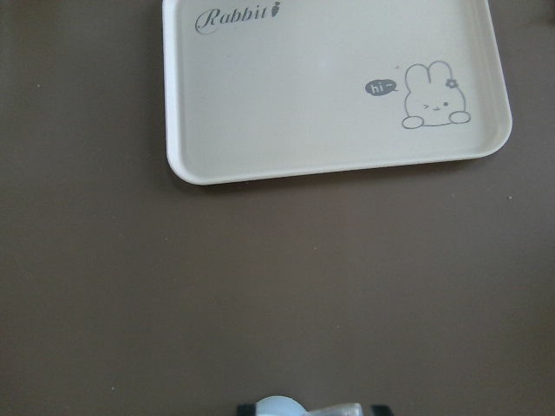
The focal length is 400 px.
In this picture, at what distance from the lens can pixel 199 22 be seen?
0.405 m

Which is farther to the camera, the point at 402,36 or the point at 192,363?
the point at 402,36

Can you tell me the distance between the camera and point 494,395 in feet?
1.045

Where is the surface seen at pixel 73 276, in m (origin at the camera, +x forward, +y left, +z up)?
(0.374, 0.192, -0.065)

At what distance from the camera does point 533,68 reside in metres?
0.361

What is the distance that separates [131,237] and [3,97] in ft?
0.697

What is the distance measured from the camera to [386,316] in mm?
338

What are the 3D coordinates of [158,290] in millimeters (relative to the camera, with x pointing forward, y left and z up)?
(363, 109, -76)

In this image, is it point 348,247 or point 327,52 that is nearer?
point 348,247

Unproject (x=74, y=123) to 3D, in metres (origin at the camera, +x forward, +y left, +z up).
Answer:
(0.402, 0.205, 0.084)

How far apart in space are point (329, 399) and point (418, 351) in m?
0.083

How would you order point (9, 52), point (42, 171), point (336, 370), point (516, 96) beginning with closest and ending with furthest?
point (336, 370) → point (516, 96) → point (42, 171) → point (9, 52)

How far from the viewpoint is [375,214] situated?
0.354 meters

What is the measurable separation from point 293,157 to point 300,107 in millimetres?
49

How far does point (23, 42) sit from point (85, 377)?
35.0 centimetres

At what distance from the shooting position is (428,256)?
34.3cm

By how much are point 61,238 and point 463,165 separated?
377mm

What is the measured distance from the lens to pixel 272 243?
35.9 cm

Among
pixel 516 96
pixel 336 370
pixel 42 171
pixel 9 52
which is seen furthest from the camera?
pixel 9 52

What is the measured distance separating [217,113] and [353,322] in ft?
0.751

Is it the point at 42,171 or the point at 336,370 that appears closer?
the point at 336,370

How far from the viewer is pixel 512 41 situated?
0.367 meters

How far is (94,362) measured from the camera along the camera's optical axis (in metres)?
0.358
